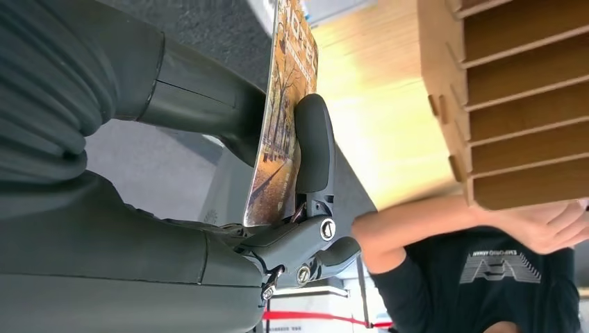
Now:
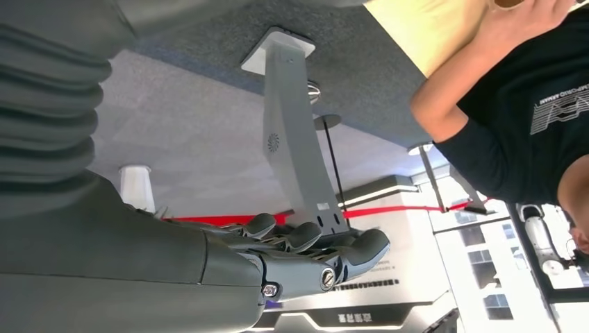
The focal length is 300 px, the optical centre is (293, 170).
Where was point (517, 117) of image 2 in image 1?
[449, 264]
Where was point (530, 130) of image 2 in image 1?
[460, 278]
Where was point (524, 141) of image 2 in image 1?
[453, 290]
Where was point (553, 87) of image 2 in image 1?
[485, 242]
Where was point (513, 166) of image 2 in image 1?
[441, 315]
